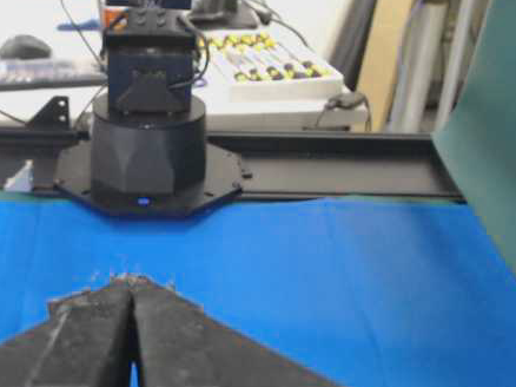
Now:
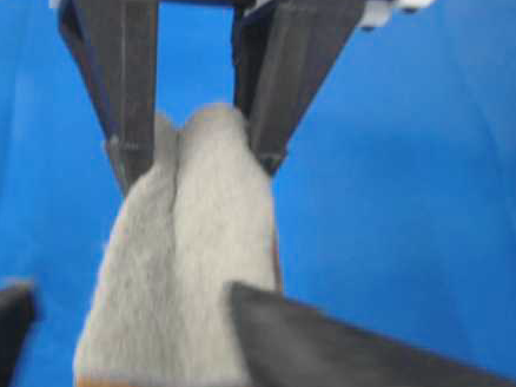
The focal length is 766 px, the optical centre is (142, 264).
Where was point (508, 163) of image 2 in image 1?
[387, 350]
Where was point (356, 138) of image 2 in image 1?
[275, 334]
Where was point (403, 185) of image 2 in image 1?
[310, 364]
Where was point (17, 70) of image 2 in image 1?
[24, 288]
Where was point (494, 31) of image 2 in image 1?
[376, 265]
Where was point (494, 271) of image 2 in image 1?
out of view
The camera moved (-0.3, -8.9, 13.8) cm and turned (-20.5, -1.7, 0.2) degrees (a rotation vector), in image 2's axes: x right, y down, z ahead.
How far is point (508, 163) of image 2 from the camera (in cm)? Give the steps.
Same point in image 1: (387, 350)
Lens distortion: small
Without the rotation = (387, 350) rotated by (20.5, 1.7, -0.2) degrees = (419, 70)
Parallax in y = 70 − 163 = -93 px
Pixels from centre = 70 − 264 = -194 px
Depth = (focal length × move down − pixels from centre × move ahead) ÷ parallax = (766 × (-8.9) − (-194) × 13.8) ÷ (-93) = (-6817.4 − (-2677.2)) ÷ (-93) = -4140.2 ÷ (-93) = 44.5 cm
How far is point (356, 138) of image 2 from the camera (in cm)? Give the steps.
Same point in image 1: (275, 334)
Lens distortion: small
Without the rotation = (275, 334) rotated by (20.5, 1.7, -0.2) degrees = (303, 54)
Parallax in y = 54 − 138 = -84 px
Pixels from centre = 54 − 264 = -210 px
Depth = (focal length × move down − pixels from centre × move ahead) ÷ parallax = (766 × (-8.9) − (-210) × 13.8) ÷ (-84) = (-6817.4 − (-2898)) ÷ (-84) = -3919.4 ÷ (-84) = 46.7 cm
